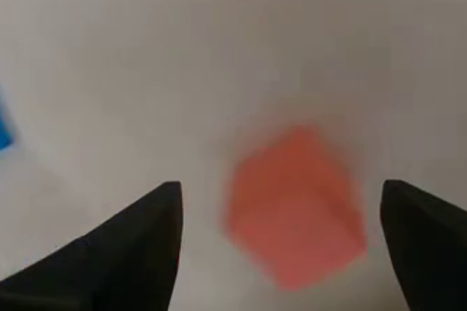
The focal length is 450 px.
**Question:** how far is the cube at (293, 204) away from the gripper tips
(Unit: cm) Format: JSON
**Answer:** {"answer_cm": 1.0}

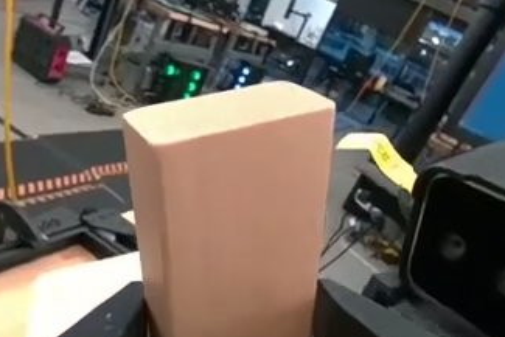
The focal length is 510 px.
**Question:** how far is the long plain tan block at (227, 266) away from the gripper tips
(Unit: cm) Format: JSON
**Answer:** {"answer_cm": 2.5}

